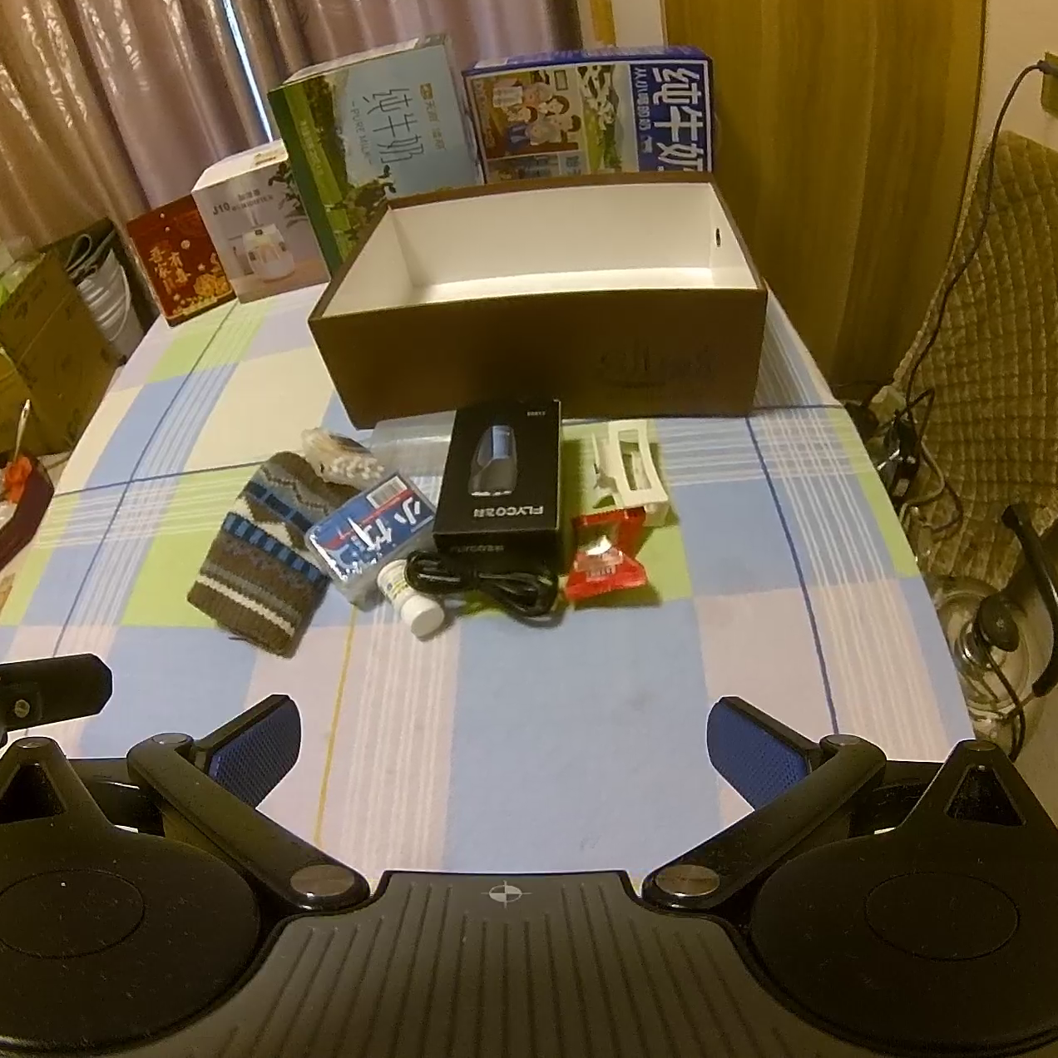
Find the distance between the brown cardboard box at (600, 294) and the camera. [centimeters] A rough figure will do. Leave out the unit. 39
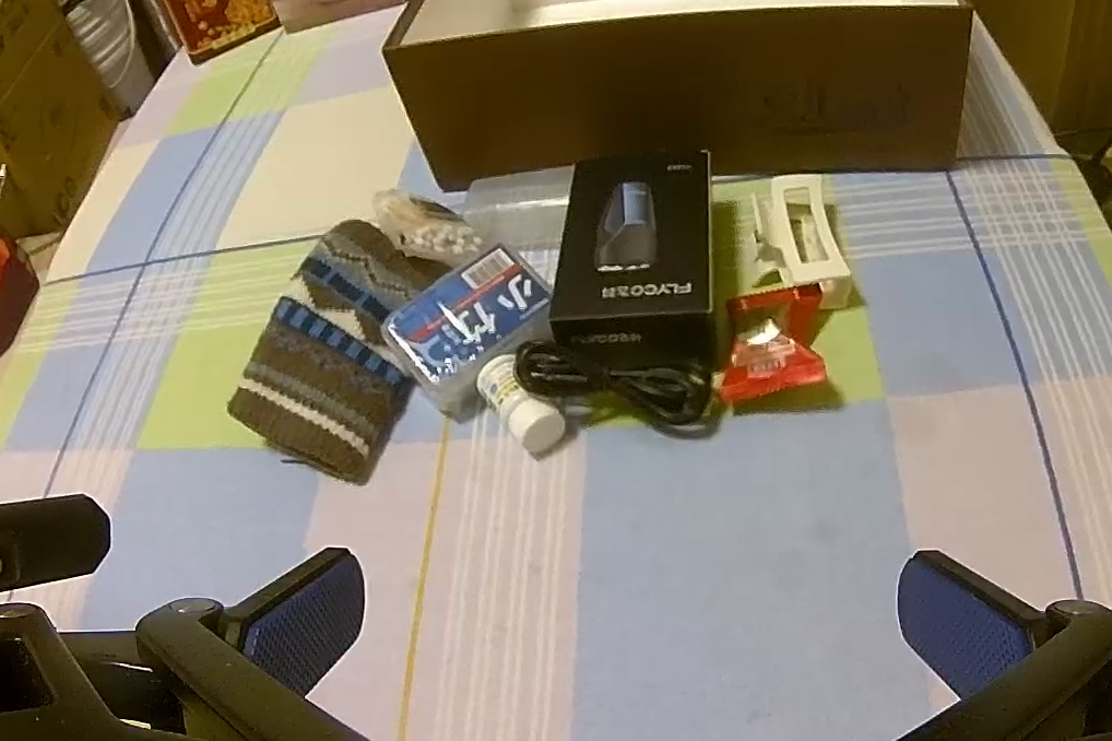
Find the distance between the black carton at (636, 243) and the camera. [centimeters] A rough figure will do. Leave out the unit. 42
